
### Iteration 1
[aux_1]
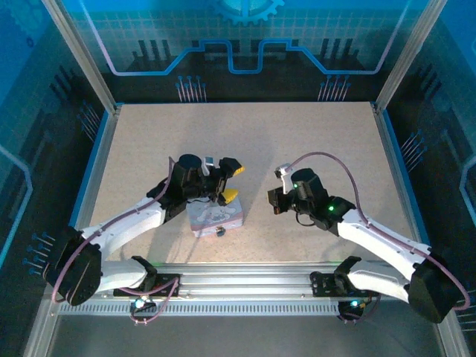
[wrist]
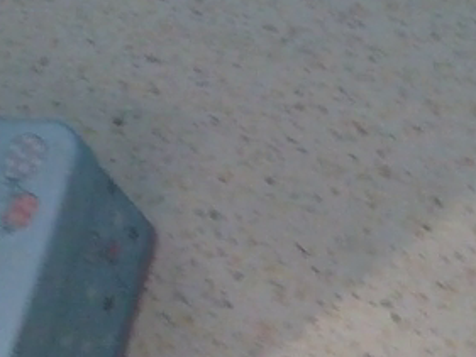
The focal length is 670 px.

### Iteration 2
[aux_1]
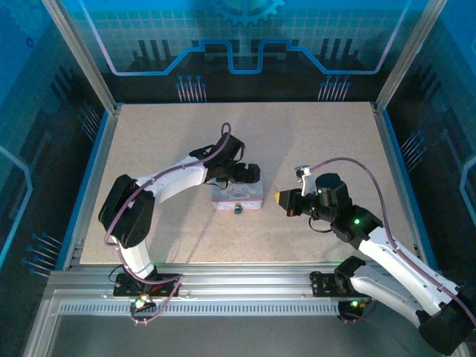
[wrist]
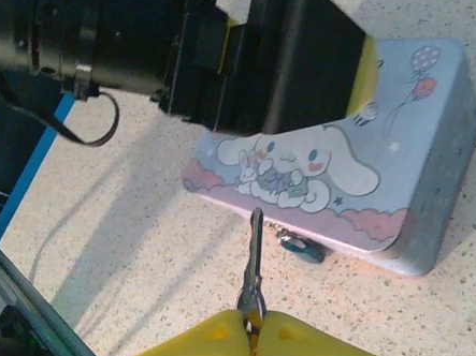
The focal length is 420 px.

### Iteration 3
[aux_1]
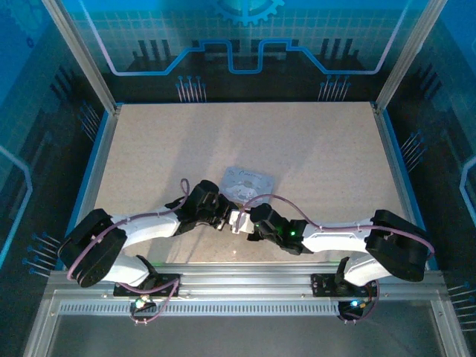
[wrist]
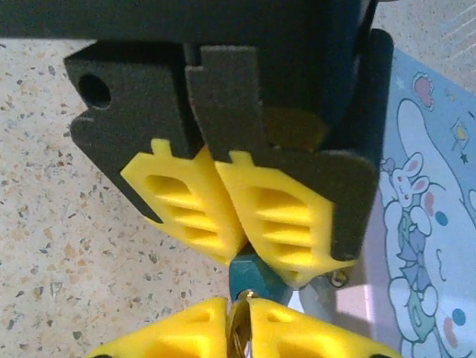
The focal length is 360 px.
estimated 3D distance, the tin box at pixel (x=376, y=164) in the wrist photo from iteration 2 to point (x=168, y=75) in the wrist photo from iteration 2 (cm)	12
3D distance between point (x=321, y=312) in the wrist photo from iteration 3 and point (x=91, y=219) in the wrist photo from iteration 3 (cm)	9
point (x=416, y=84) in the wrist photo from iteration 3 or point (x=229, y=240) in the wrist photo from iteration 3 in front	point (x=229, y=240) in the wrist photo from iteration 3
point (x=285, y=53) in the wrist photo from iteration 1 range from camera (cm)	30
